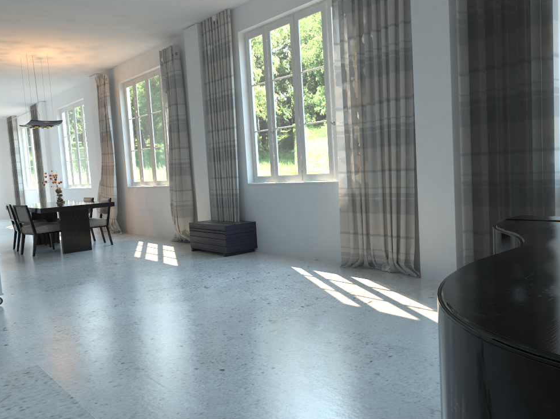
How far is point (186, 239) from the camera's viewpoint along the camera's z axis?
8.09m

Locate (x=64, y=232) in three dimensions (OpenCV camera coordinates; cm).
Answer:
(-327, 35, 771)

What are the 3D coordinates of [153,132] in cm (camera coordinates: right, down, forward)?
(-225, -137, 905)

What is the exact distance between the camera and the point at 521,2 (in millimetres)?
3776

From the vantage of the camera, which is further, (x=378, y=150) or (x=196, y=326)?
(x=378, y=150)

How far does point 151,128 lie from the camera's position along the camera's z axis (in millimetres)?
9094

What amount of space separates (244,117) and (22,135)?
11.9 metres

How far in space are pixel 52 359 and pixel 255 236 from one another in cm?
386

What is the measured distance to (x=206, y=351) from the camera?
3.12 meters

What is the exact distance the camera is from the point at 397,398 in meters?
2.34

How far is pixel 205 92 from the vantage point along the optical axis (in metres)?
7.25

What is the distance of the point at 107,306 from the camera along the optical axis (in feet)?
14.4

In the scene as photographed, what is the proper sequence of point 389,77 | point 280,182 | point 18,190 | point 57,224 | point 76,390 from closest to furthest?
point 76,390 → point 389,77 → point 280,182 → point 57,224 → point 18,190

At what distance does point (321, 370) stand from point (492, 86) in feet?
8.77

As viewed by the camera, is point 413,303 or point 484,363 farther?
point 413,303

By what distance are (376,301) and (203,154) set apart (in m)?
4.18

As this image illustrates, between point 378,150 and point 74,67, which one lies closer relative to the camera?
point 378,150

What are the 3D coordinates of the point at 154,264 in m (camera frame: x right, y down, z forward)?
(-1.56, 0.69, 6.30)

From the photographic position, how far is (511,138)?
4.02 m

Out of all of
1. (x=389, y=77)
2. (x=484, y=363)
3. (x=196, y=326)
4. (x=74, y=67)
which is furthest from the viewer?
(x=74, y=67)

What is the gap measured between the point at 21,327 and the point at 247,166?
3.65m

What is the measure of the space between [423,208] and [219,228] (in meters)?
2.88

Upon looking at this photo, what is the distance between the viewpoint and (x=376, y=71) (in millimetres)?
4909
